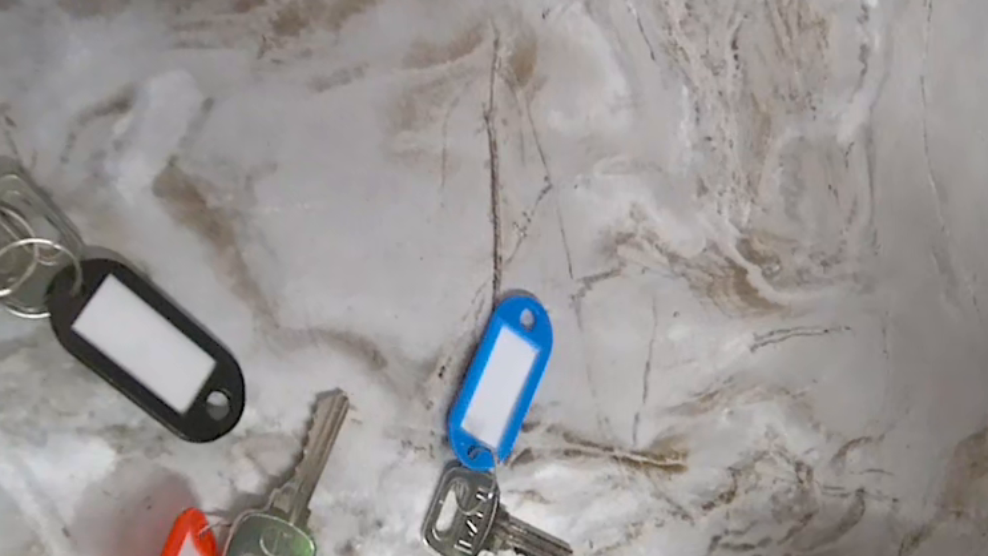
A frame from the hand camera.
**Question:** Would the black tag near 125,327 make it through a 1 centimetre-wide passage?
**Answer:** Nope

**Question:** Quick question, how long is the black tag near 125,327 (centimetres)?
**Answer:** 4.8

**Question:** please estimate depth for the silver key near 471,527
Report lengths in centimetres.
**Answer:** 25.0

